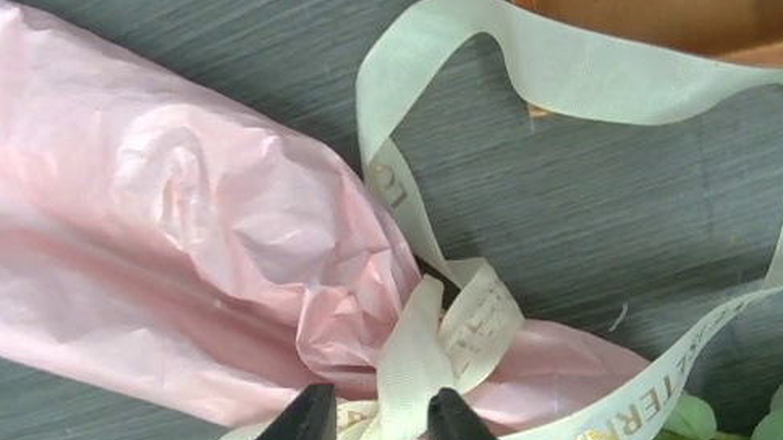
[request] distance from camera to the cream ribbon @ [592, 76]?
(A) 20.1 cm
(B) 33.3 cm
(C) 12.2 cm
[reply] A
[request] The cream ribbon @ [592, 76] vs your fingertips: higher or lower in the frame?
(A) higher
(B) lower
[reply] A
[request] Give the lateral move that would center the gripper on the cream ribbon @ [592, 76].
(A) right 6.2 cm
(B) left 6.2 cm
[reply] A
